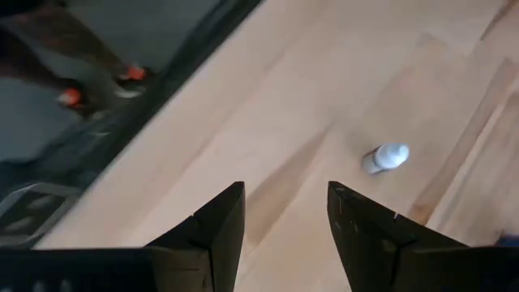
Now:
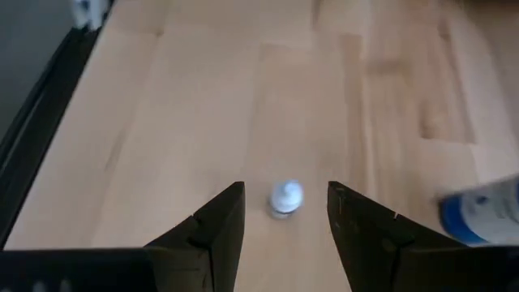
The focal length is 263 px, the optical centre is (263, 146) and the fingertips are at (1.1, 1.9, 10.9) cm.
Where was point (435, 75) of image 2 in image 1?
out of view
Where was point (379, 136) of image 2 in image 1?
[481, 159]
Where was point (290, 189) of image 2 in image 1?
[402, 149]
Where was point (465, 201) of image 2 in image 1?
out of view
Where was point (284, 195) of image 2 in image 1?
[395, 151]
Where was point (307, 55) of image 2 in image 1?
[461, 60]
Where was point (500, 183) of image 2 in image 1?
out of view
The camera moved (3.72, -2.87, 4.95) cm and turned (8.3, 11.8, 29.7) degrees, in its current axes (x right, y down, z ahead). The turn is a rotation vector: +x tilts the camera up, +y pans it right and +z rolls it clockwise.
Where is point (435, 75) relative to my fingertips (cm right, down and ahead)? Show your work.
Same point in image 1: out of view, so can't triangulate
Estimated depth ≈ 22.2 cm
Right of the camera ≈ 14.7 cm
Down from the camera ≈ -6.0 cm
From the fingertips = (right, down, depth) - fingertips = (14.7, -6.0, 22.2) - (1.1, 1.9, 10.9) = (13.6, -7.9, 11.3) cm
Between the fingers? no
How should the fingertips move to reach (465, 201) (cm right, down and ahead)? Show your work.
Same point in image 1: out of view, so can't triangulate
Estimated depth ≈ 15.8 cm
Right of the camera ≈ 12.3 cm
Down from the camera ≈ 3.4 cm
From the fingertips = (right, down, depth) - fingertips = (12.3, 3.4, 15.8) - (1.1, 1.9, 10.9) = (11.2, 1.5, 4.9) cm
Between the fingers? no
